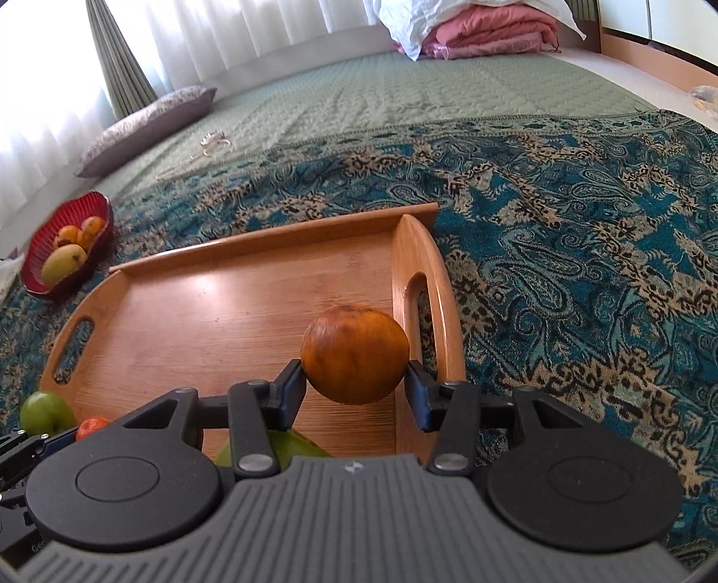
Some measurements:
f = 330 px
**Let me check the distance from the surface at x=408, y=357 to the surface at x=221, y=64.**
Best guess: 170.6 centimeters.

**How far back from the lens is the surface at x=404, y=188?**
Approximately 33.6 centimeters.

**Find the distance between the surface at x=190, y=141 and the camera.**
Estimated at 83.5 centimeters.

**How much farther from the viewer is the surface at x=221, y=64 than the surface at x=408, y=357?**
The surface at x=221, y=64 is farther by 112.6 centimeters.

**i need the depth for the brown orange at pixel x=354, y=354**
Approximately 11.9 centimeters.

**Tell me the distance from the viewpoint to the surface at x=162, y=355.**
Roughly 23.8 centimeters.

